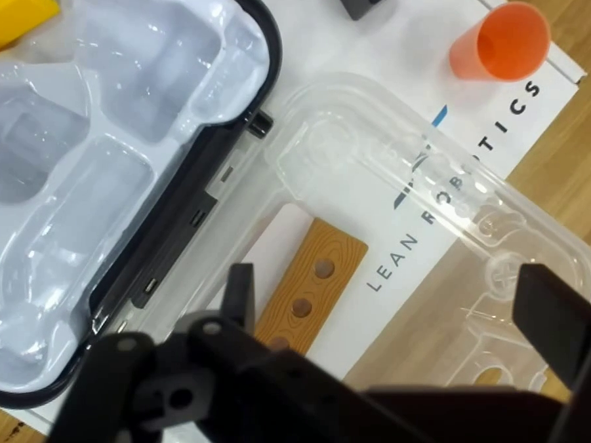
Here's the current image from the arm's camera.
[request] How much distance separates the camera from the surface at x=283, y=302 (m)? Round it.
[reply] It's about 0.31 m away.
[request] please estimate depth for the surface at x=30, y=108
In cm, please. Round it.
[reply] The camera is 28 cm from the surface at x=30, y=108.
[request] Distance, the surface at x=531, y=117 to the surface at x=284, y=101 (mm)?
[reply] Just about 161 mm.
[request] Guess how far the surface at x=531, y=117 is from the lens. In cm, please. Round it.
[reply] Close to 31 cm.
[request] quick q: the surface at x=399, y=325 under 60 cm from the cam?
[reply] Yep
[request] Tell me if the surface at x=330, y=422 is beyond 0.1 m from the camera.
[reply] Nope
